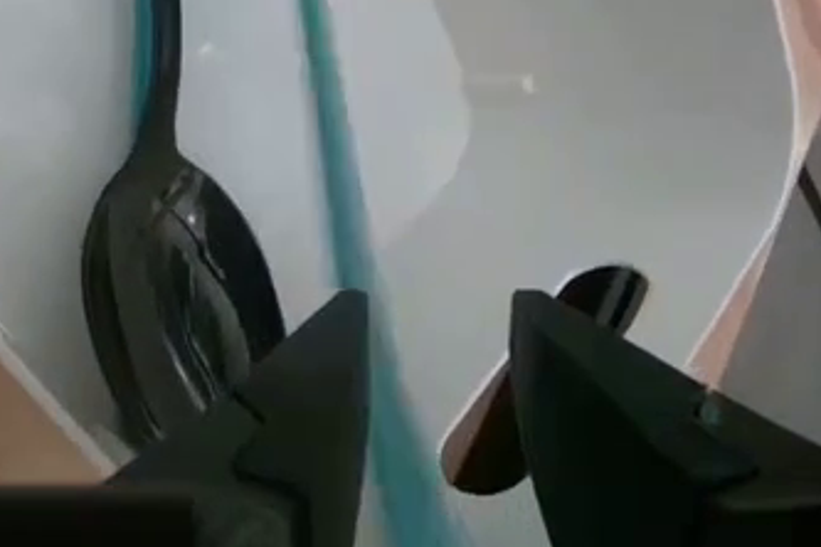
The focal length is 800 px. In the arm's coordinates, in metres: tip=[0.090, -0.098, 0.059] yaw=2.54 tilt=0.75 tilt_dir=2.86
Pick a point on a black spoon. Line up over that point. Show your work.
Black spoon: pixel (173, 279)
Where the gripper would land: (249, 256)
Error right in the image: about -0.015 m
Error up in the image: about -0.002 m
Image right, in the arm's axes = (cos(yaw), sin(yaw)) = (cos(2.54), sin(2.54)) = (-0.824, 0.566)
Image up, in the arm's axes = (-sin(yaw), cos(yaw)) = (-0.566, -0.824)
Move = error right * image right + error up * image up = -0.015 * (-0.824, 0.566) + (-0.002) * (-0.566, -0.824) = (0.013, -0.007) m
Target = tip + move = (0.090, -0.098) + (0.013, -0.007) = (0.103, -0.105) m
Length of the move = sqrt(0.013^2 + (-0.007)^2) = 0.015 m
Lined up to begin with (within 0.02 m)? 0.015 < 0.02, so yes
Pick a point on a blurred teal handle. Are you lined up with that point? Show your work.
Blurred teal handle: pixel (358, 269)
Where the gripper would land: (249, 256)
Error right in the image: about 0.042 m
Error up in the image: about -0.014 m
Image right, in the arm's axes = (cos(yaw), sin(yaw)) = (cos(2.54), sin(2.54)) = (-0.824, 0.566)
Image up, in the arm's axes = (-sin(yaw), cos(yaw)) = (-0.566, -0.824)
Move = error right * image right + error up * image up = 0.042 * (-0.824, 0.566) + (-0.014) * (-0.566, -0.824) = (-0.027, 0.035) m
Target = tip + move = (0.090, -0.098) + (-0.027, 0.035) = (0.063, -0.063) m
Length of the move = sqrt((-0.027)^2 + 0.035^2) = 0.044 m
Lined up (within 0.02 m)? 0.044 >= 0.02, so no
